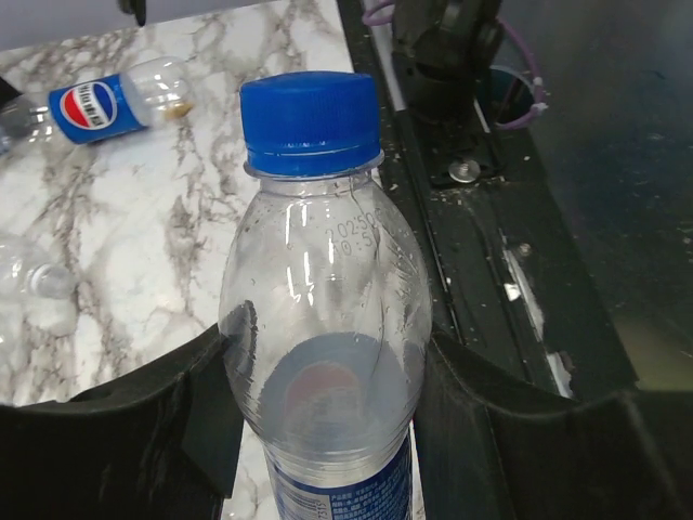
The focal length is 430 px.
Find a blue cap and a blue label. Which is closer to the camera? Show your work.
Blue cap: at (311, 124), depth ≈ 8.2 cm
Blue label: at (90, 111), depth ≈ 43.3 cm
Comparison: 8.2 < 43.3
Closer to the camera: blue cap
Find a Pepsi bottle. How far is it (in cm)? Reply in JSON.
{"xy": [145, 96], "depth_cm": 45.6}
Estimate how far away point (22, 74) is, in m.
0.542
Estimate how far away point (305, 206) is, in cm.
9.2
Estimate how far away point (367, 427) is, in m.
0.102
